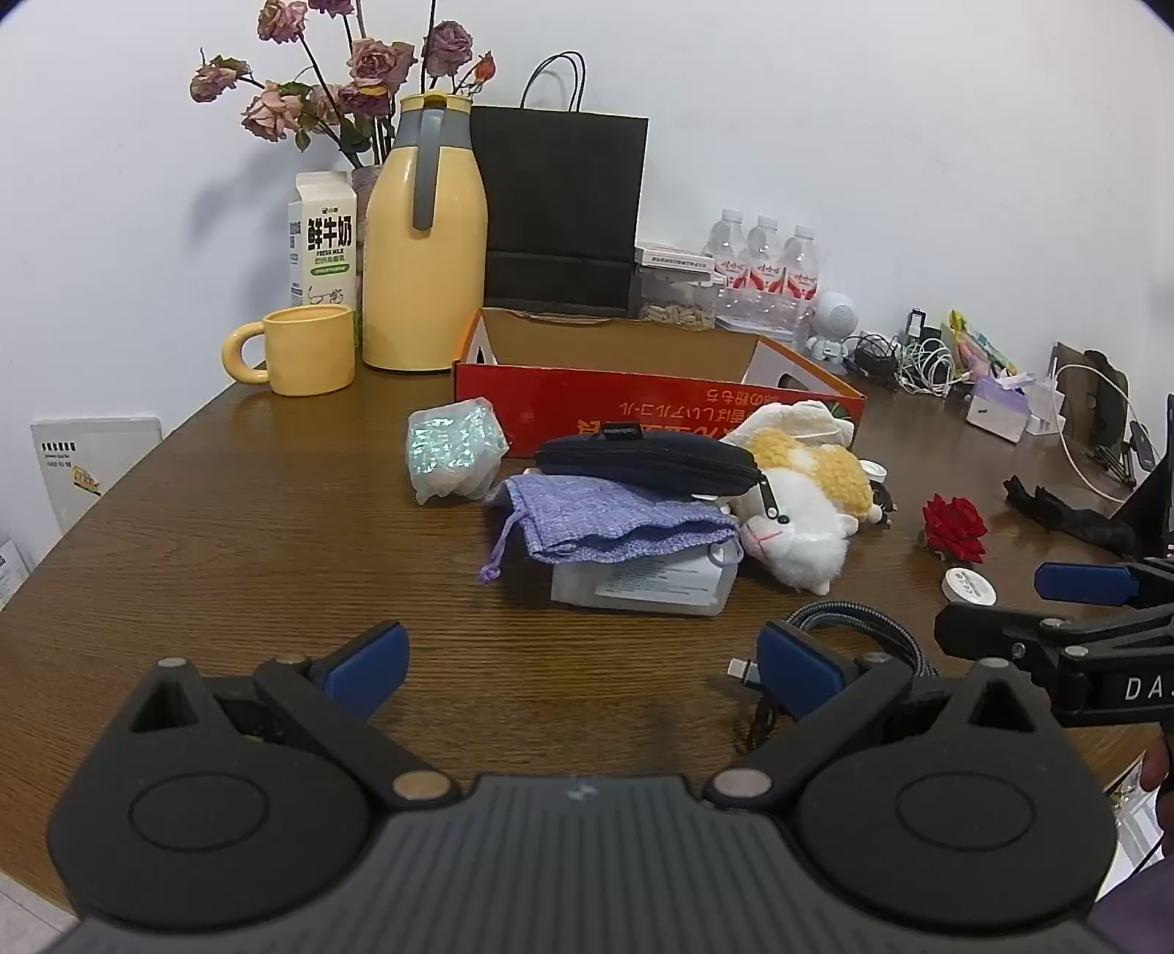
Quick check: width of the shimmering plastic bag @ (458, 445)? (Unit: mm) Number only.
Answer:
59
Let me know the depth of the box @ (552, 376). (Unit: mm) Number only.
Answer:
365
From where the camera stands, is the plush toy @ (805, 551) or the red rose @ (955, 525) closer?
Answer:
plush toy
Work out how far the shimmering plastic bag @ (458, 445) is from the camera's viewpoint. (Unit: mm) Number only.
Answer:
306
